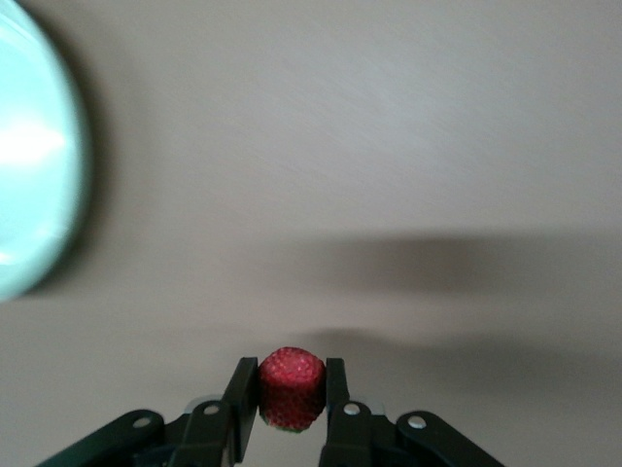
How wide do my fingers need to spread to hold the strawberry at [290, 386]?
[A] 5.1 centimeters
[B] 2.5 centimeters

[B]

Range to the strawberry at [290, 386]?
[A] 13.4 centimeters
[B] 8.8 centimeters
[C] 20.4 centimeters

[A]

